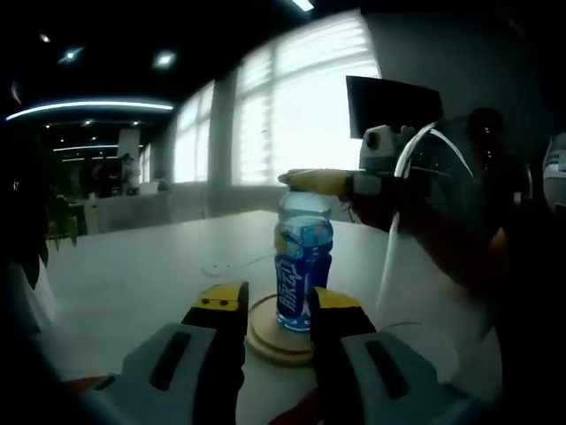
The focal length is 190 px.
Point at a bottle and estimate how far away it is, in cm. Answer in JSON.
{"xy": [303, 229], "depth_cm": 19.2}
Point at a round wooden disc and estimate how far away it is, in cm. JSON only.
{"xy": [286, 347], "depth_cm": 18.5}
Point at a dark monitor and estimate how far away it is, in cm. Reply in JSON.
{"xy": [378, 102], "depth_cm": 82.1}
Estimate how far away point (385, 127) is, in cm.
21.8
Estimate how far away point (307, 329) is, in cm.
21.5
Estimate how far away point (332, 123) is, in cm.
141.2
